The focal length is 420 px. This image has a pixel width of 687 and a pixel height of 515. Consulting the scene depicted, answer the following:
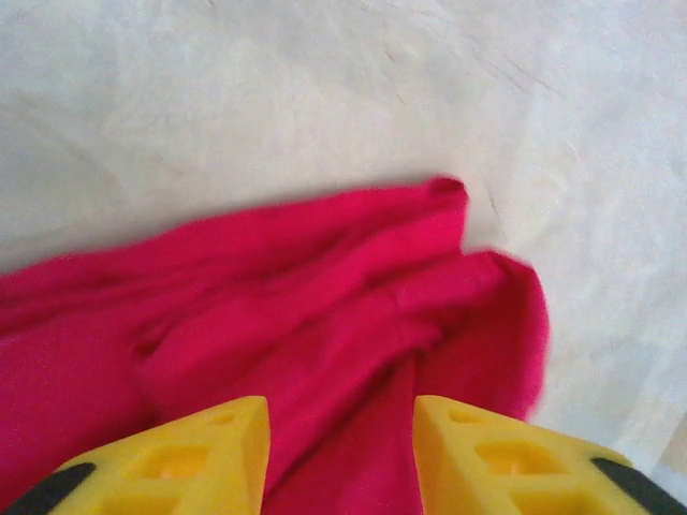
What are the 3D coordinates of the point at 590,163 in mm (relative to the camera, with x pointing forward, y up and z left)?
(234, 53, -142)

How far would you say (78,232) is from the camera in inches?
4.45

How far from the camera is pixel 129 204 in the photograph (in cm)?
11.7

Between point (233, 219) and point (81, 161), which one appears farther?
point (233, 219)

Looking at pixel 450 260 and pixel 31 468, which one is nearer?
pixel 31 468

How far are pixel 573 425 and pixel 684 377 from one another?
10.32 inches

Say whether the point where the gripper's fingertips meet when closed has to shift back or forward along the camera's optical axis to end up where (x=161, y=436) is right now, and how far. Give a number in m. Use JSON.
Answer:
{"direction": "back", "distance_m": 0.021}

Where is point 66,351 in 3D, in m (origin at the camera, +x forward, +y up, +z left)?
(0.116, -0.026, 0.076)

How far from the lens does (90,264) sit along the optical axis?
11.3cm

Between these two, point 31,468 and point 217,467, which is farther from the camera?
point 31,468

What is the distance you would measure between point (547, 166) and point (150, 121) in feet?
0.617

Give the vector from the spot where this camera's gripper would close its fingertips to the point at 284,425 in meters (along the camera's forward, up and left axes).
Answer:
(0.063, -0.026, 0.020)

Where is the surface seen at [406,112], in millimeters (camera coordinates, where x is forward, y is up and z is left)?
(156, 54, -26)

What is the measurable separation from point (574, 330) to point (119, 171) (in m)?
0.304

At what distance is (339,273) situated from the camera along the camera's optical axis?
0.153 meters

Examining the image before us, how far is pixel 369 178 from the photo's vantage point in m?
0.158

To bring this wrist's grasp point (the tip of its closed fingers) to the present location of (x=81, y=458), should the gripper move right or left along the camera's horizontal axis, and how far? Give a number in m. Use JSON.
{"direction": "left", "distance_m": 0.041}

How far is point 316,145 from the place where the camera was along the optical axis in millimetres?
141

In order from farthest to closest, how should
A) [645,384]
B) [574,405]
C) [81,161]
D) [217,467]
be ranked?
[645,384]
[574,405]
[81,161]
[217,467]

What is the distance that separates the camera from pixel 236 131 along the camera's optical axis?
126mm

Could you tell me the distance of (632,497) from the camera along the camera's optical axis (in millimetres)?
54

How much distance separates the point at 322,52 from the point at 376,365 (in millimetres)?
119

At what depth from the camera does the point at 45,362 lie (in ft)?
0.376

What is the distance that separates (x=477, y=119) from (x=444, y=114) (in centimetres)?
1.9

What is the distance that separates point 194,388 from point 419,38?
142 millimetres

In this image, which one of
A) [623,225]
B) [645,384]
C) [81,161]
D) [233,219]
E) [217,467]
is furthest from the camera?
[645,384]

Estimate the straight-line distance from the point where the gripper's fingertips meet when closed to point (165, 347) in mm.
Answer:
63
